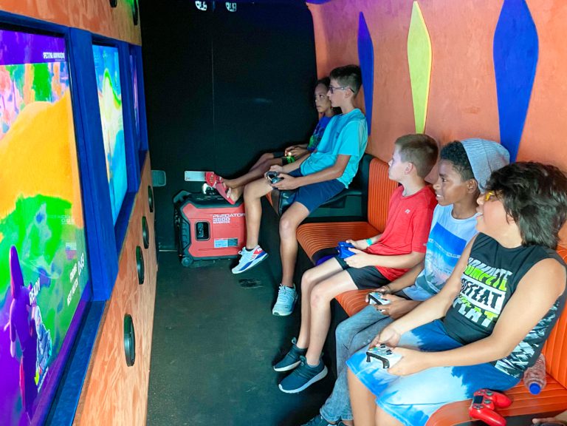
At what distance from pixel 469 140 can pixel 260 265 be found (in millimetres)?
2576

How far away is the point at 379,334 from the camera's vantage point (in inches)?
84.3

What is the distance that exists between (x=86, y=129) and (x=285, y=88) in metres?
3.42

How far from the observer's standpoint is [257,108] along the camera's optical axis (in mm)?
4719

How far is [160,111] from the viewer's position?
4.53m

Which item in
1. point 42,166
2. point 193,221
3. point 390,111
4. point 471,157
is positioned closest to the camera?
point 42,166

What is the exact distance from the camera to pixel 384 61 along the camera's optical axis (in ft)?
12.2

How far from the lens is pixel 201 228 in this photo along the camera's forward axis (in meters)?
4.52

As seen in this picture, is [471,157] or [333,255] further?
[333,255]

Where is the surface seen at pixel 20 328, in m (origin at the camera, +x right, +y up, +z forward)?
(-0.49, -0.21, 0.91)

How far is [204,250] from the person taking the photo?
4535mm

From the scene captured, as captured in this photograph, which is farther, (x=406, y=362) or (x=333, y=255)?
(x=333, y=255)

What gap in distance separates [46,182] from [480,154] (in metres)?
1.87

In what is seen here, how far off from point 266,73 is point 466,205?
2.87 m

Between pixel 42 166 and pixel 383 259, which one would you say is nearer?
pixel 42 166

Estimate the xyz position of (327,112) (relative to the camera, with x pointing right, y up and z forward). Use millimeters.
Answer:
(392, 899, 4352)

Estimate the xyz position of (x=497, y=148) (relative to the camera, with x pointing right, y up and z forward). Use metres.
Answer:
(1.01, 0.31, 2.31)

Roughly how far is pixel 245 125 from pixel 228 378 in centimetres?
258

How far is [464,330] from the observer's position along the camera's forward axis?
1991 millimetres

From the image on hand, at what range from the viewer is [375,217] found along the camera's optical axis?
3.67m

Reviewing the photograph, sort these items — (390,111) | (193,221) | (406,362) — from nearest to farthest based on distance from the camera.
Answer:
(406,362)
(390,111)
(193,221)

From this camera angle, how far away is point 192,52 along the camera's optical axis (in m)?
4.47

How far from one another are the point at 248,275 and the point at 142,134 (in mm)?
1520
